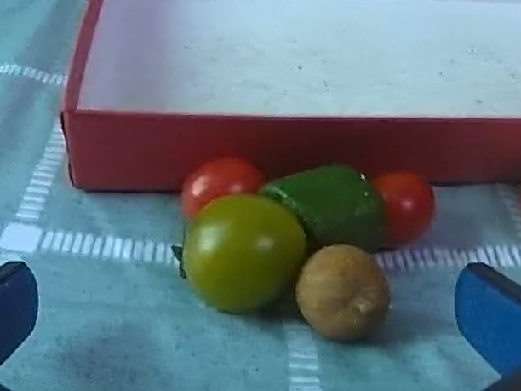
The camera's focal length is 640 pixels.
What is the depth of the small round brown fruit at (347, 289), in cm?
17.6
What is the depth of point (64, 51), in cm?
30.8
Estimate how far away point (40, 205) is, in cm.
21.3
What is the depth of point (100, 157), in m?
0.213
